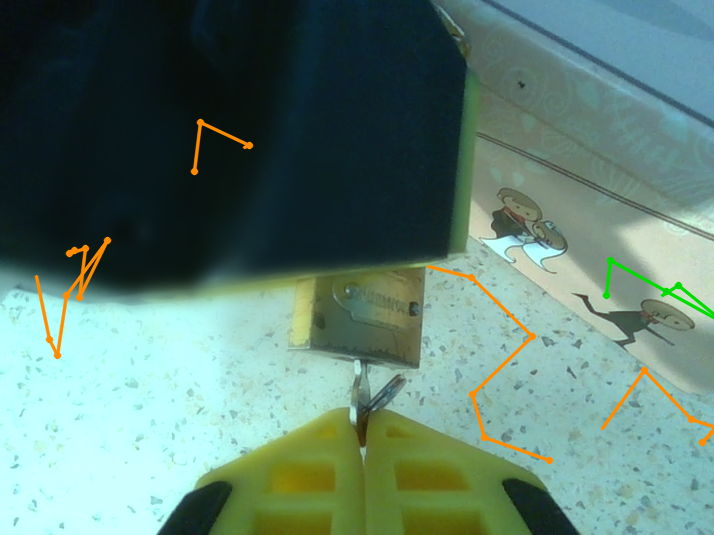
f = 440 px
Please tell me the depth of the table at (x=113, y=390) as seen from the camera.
Approximately 146 millimeters.
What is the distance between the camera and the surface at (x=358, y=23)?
Approximately 57 millimeters.
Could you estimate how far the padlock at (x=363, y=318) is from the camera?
Approximately 83 millimeters.
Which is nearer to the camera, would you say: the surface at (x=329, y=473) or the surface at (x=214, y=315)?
The surface at (x=329, y=473).
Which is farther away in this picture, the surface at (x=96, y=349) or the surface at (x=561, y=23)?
The surface at (x=96, y=349).
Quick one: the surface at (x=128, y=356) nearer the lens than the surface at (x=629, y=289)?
No.
